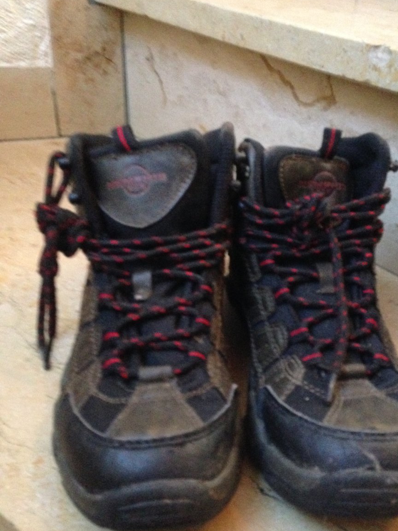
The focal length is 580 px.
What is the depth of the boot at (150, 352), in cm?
37.6
